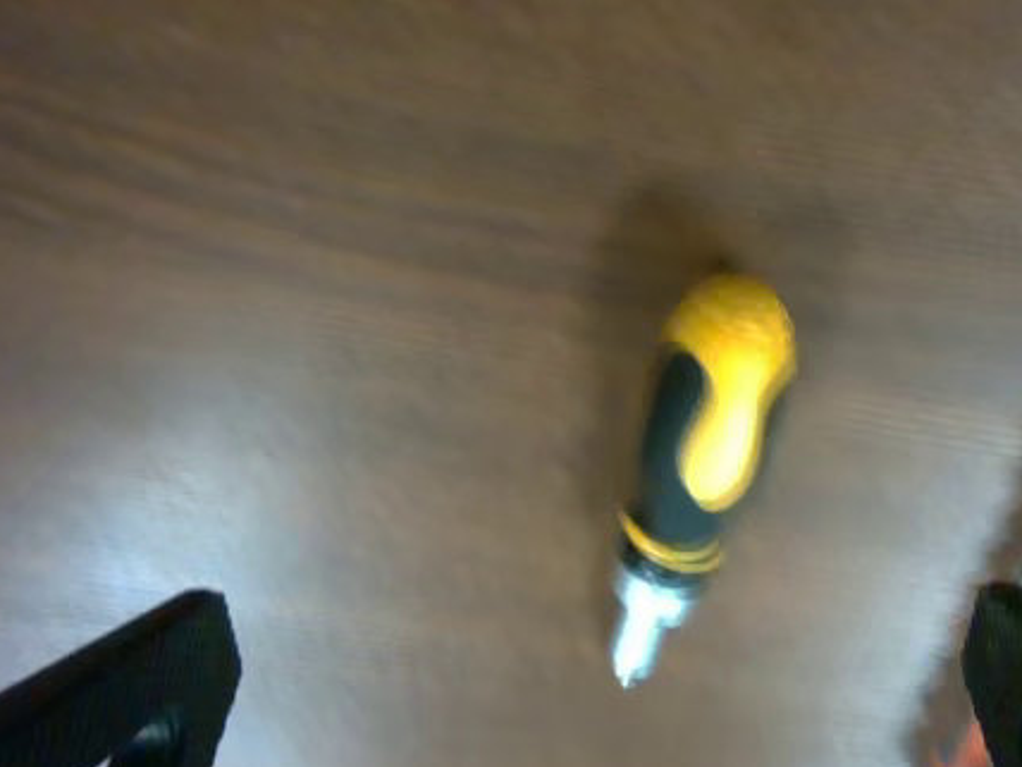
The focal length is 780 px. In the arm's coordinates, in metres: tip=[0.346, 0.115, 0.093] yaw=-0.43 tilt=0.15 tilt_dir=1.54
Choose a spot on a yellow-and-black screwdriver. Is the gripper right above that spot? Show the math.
Yellow-and-black screwdriver: at (729, 338)
Spot straight below the gripper: (628, 358)
Gap right in the image ≈ 0.022 m
Gap up in the image ≈ 0.015 m
Image right, in the arm's axes = (cos(yaw), sin(yaw)) = (cos(-0.43), sin(-0.43)) = (0.909, -0.417)
Image up, in the arm's axes = (-sin(yaw), cos(yaw)) = (0.417, 0.909)
Move = gap right × image right + gap up × image up = 0.022 × (0.909, -0.417) + 0.015 × (0.417, 0.909) = (0.026, 0.004) m
New position = tip + move = (0.346, 0.115) + (0.026, 0.004) = (0.372, 0.119) m
Length of the move = √(0.026² + 0.004²) = 0.026 m
Lined up (within 0.02 m)? 0.026 ≥ 0.02, so no
